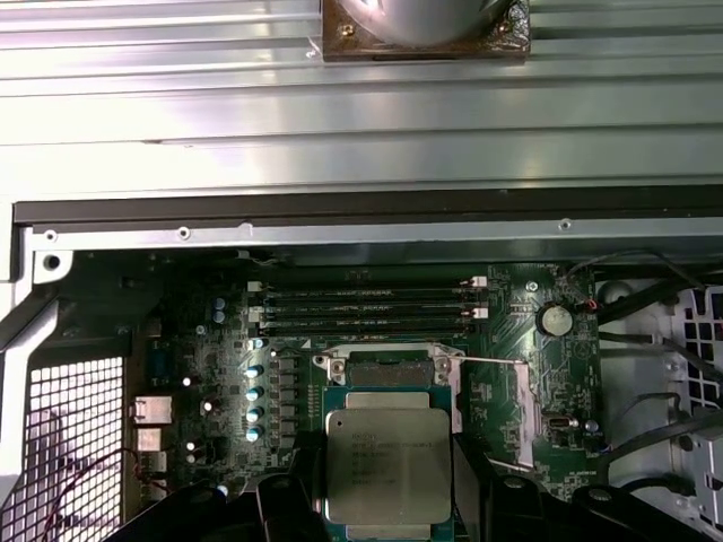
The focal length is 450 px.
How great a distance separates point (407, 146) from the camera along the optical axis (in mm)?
336

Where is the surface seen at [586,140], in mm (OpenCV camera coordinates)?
(168, -102, 331)

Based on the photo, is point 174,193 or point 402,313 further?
point 174,193

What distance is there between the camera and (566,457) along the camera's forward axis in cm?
29.5

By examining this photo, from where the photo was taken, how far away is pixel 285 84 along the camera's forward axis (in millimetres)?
344

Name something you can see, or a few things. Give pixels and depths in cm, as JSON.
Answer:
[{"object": "cpu", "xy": [386, 463], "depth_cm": 15.2}]

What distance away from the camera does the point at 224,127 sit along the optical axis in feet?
1.120

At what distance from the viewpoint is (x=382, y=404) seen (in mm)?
159

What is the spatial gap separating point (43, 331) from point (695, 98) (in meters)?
0.435

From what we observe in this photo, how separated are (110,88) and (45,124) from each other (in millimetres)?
57

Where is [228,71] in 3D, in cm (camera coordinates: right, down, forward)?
(-10.4, -16.1, 34.6)

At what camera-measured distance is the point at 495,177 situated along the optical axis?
33.0 cm

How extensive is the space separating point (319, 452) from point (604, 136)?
31.6 centimetres

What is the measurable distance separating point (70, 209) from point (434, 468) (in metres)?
0.161

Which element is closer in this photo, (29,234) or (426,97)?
(29,234)

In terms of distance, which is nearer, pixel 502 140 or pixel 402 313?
pixel 402 313

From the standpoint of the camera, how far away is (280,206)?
162mm

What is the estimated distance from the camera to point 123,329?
245 mm
